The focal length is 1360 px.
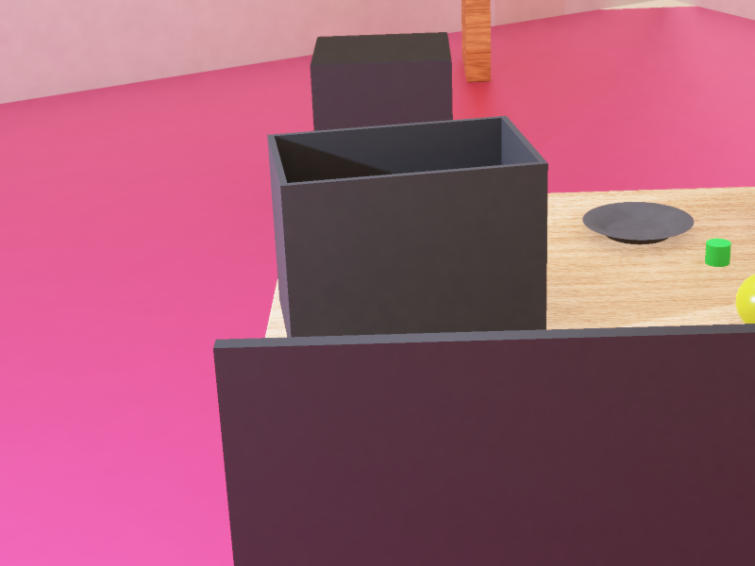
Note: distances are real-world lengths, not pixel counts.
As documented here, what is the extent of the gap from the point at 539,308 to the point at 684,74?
3689mm

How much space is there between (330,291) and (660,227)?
1.964 feet

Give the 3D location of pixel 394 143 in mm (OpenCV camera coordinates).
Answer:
(22, -173, 1684)

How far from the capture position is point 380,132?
167.6 centimetres

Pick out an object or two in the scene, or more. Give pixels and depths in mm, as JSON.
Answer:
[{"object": "plate", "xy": [638, 222], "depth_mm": 1944}]

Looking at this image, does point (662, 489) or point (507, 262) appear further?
point (507, 262)

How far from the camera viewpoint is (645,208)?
1.965 m

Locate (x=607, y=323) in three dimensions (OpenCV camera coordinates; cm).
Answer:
(27.8, 4.9, 164.3)

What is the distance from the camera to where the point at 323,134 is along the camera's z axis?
5.465 feet

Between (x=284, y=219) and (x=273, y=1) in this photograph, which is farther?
(x=273, y=1)

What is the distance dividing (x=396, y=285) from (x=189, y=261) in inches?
80.16

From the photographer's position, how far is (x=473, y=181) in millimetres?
1512

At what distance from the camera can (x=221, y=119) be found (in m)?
4.748

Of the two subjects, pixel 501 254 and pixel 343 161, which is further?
pixel 343 161

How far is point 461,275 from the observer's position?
155.4 centimetres

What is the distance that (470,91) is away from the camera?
4.965 m

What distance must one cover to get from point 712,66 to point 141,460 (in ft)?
10.845

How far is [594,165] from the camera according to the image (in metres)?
4.114
